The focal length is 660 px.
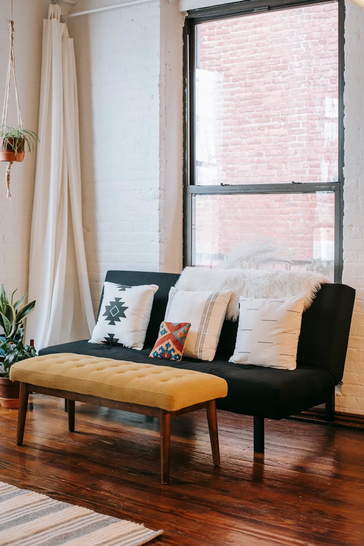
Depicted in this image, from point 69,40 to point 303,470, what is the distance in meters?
3.75

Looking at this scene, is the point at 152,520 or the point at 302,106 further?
the point at 302,106

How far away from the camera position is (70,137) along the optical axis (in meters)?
5.26

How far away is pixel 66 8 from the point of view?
536 centimetres

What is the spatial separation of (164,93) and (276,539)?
343cm

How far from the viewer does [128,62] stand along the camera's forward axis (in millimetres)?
5078

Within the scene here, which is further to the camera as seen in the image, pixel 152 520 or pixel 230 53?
pixel 230 53

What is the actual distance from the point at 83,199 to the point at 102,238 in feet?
1.24

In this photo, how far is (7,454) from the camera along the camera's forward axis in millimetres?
3563

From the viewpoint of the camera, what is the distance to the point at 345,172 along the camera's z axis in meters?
4.19

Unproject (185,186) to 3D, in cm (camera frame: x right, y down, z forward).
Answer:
(3, -68, 514)

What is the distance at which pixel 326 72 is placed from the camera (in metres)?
4.41

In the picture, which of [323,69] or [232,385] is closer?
[232,385]

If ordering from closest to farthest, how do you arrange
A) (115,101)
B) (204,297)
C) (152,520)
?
(152,520), (204,297), (115,101)

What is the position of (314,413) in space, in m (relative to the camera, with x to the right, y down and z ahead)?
(0.86, 0.92, 4.33)

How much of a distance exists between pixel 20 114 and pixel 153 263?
1.47 m

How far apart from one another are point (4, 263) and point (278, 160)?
221 centimetres

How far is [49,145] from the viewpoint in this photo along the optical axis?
5227 mm

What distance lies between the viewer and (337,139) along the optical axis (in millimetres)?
4410

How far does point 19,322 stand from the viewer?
4.79 m

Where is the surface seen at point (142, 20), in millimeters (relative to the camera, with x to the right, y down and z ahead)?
(-300, -1918, 4988)

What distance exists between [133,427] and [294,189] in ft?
6.32

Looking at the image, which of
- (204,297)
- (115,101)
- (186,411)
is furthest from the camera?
(115,101)
